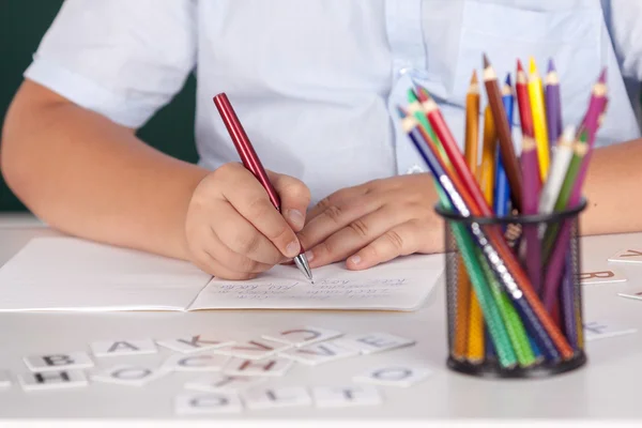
What's the as-the-crow-flies distance from the purple pencil at pixel column 576, row 192 to the pencil holder at pixel column 515, row 294? A rough figure will do. Say it as you would aloud.
Sixty-seven millimetres
The colored pencil at pixel column 471, row 162 length? A rough figure will do. Say it as you would aloud.
One hundred sixty-seven millimetres
Along its longest axis, how long is the red pen at pixel column 253, row 163? A rough figure will do. Say it as you would aloud.
One hundred forty-nine millimetres
What's the as-the-crow-flies distance from the red pen at pixel column 253, row 163 to the notebook page at pixel column 331, row 287? A rough figure will do. Say it as you would aloud.
One hundred six millimetres
Can I get the width of the red pen at pixel column 253, row 163? A rough figure will do. Say it as you would aloud.
Ten millimetres
